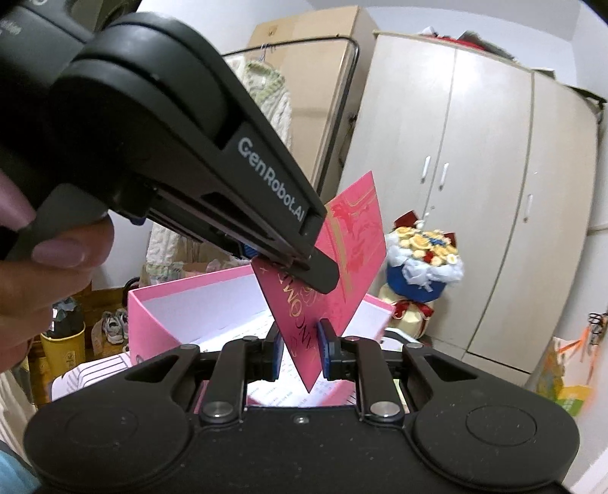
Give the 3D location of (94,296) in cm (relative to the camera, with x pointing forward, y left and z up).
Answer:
(129.3, 116.8, -18.5)

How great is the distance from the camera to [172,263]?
1050 millimetres

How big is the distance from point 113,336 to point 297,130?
1.327 metres

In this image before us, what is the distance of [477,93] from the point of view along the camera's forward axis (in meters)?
0.792

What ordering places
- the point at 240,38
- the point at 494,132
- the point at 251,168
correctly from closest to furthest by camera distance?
the point at 251,168
the point at 494,132
the point at 240,38

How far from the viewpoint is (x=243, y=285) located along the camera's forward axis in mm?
411

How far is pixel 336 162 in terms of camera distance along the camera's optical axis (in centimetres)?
133.7

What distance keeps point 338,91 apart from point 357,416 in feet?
4.620

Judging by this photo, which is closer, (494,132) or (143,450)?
(143,450)

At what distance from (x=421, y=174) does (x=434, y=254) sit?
0.374 meters

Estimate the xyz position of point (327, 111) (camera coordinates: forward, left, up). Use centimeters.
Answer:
(117.5, -12.6, 70.7)

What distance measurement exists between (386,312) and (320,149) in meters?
1.024

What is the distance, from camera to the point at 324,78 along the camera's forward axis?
45.65 inches

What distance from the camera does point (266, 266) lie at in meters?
0.124

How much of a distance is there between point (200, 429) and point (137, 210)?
2.59 inches

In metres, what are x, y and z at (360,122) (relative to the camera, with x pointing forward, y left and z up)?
(1.022, -0.243, 0.567)

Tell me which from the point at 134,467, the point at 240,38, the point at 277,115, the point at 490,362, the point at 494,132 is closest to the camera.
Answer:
the point at 134,467

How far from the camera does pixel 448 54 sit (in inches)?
31.54

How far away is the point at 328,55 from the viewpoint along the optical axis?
113.2cm

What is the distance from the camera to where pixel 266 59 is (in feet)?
4.251

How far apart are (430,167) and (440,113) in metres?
0.229

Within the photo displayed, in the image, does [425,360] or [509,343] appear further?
[509,343]

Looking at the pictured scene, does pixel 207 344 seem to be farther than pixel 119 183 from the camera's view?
Yes
